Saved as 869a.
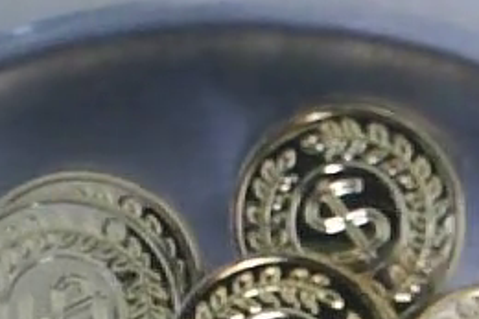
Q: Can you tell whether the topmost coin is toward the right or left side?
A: Right
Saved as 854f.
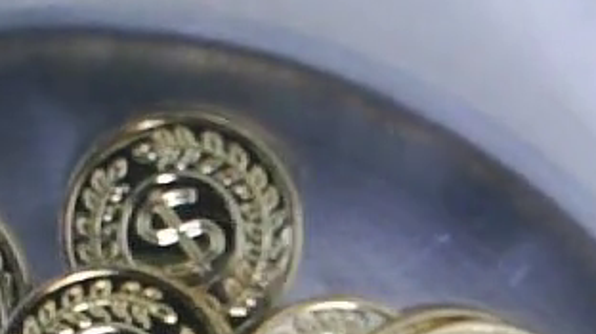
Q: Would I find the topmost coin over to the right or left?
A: Left
